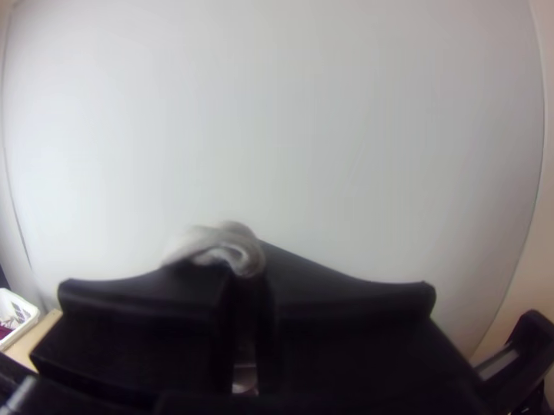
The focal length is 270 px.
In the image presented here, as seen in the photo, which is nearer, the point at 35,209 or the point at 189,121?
the point at 189,121

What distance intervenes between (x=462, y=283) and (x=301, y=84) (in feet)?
2.15

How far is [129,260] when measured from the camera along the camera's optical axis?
2.112 ft

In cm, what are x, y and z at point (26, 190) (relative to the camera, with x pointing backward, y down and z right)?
(-64.8, -2.6, -91.8)

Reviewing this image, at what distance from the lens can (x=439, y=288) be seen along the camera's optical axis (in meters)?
0.58

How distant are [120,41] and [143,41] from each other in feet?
0.25

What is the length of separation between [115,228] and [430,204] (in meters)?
0.78

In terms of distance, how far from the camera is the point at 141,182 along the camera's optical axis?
0.56 meters

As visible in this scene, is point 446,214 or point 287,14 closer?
point 287,14

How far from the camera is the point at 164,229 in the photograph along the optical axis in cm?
59.5

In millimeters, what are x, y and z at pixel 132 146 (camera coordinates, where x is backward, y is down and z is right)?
(-537, -137, -334)

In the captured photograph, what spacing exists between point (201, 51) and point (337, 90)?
0.930ft

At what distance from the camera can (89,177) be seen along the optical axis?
58.1 cm

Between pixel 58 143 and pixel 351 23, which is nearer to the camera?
pixel 351 23

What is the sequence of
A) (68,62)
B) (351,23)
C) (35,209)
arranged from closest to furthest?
(351,23), (68,62), (35,209)

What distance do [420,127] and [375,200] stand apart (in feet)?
0.58

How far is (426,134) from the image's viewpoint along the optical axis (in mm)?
463

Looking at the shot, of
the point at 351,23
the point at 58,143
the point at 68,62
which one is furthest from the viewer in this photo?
the point at 58,143

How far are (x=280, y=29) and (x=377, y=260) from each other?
52.7cm

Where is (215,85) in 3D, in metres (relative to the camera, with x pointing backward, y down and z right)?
(-0.473, -0.240, -0.118)

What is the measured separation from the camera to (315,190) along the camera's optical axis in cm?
52.5

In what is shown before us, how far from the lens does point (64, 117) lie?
1.758ft

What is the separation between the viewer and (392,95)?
446 mm
